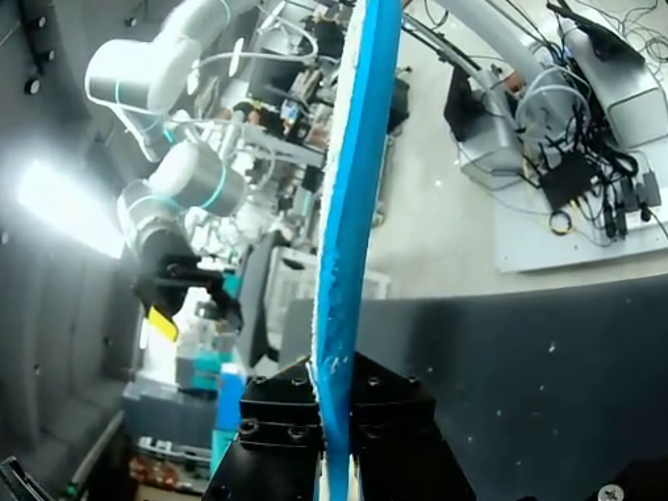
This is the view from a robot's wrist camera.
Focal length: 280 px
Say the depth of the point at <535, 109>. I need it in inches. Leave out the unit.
25.6
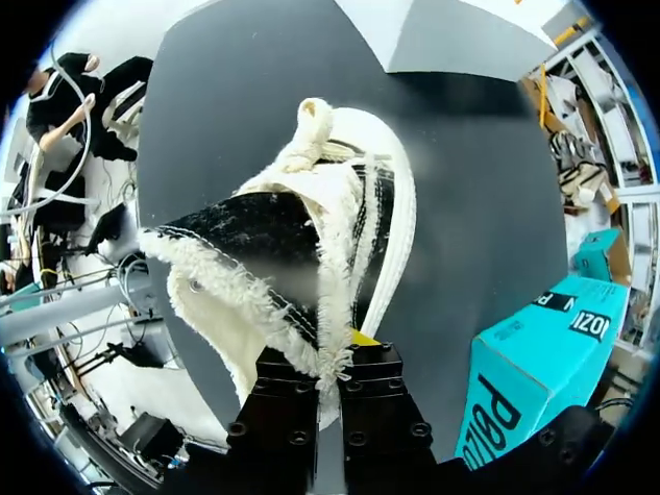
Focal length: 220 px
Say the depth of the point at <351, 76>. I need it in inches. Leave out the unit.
8.4
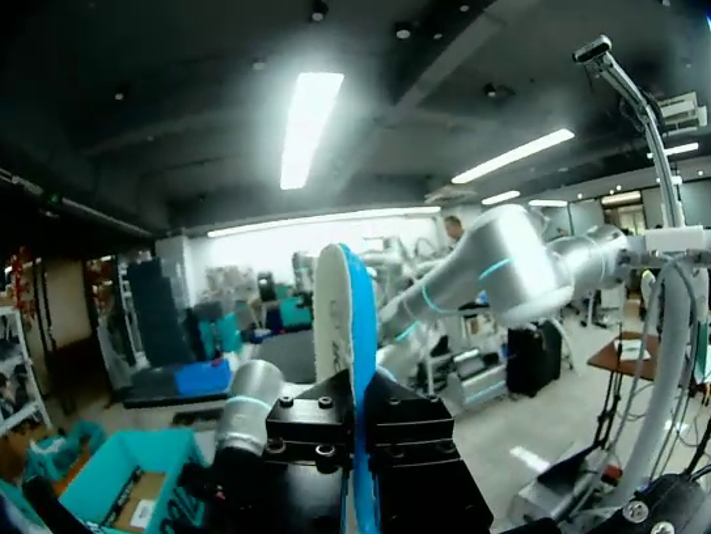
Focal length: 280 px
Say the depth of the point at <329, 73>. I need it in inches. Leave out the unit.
57.3
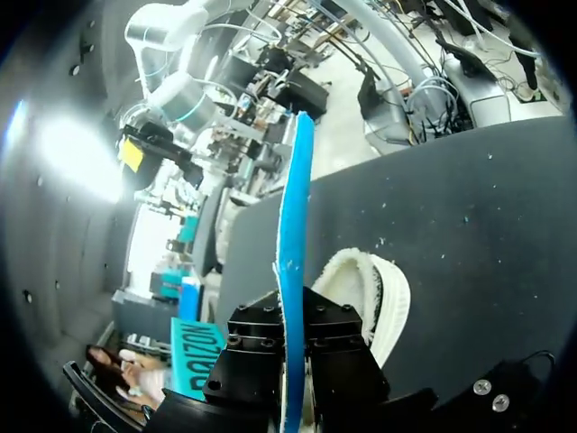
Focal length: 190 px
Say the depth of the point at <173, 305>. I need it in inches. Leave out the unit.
55.5
